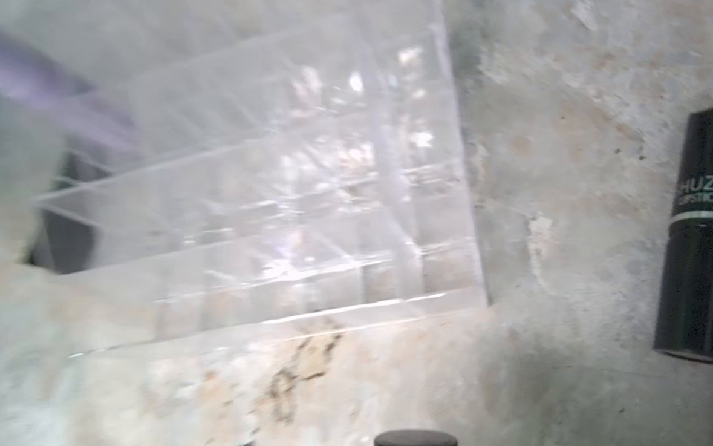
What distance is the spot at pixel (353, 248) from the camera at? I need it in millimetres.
148 millimetres

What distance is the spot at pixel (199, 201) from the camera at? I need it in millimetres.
173 millimetres

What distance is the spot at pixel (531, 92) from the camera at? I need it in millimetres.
138 millimetres

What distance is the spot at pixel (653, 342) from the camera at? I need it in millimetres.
110 millimetres

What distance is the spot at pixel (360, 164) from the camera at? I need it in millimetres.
152 millimetres

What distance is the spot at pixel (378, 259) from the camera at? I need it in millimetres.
144 millimetres

